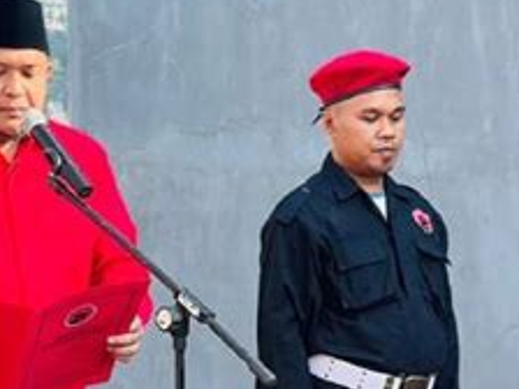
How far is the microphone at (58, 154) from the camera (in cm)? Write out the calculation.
Opposite edges: (27, 112), (86, 198)
Real span across the view: about 21.3 cm
Span in pixels = sqrt((86 - 27)^2 + (198 - 112)^2) = 104 px
Focal length: about 2510 px
Depth = focal length * real span / span in pixels = 2510 * 21.3 / 104 = 514.1 cm
